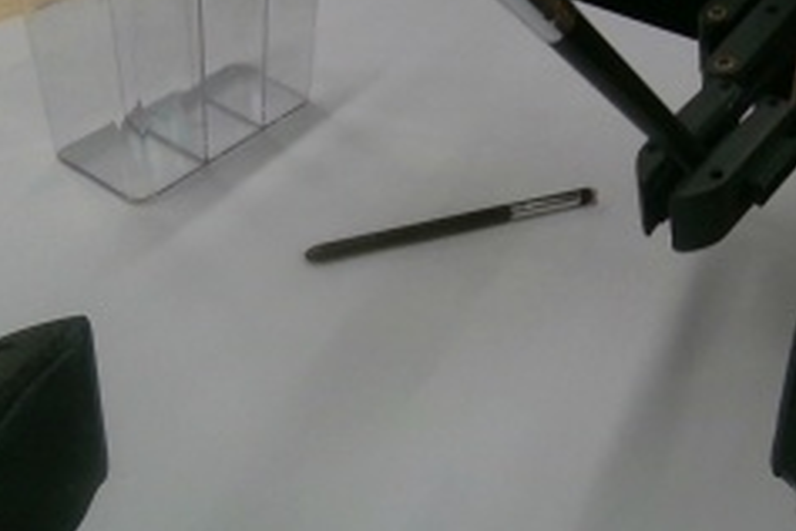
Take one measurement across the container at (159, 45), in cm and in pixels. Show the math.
True size ≈ 13.2 cm
Edge pixels: (39, 73), (316, 3)
Apparent size = √((316 - 39)² + (73 - 3)²) = 286 px
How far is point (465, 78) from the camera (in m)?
0.435
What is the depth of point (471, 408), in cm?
26.6
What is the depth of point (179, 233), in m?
0.312
